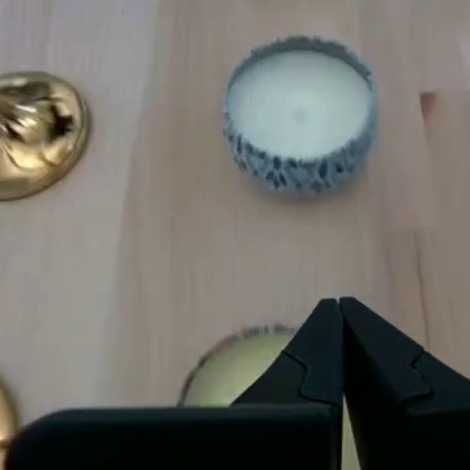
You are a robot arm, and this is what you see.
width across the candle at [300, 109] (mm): 56
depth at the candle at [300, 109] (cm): 16.7
